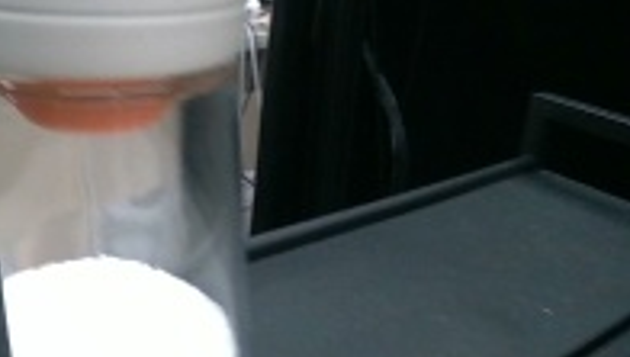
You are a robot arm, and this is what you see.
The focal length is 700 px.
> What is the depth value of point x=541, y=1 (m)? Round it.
1.2 m
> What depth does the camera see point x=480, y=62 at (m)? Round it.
1.3 m
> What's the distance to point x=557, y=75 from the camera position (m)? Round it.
1.2 m
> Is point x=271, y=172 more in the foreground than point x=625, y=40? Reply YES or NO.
NO
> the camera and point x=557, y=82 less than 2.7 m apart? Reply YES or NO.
YES
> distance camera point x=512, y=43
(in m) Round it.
1.3 m
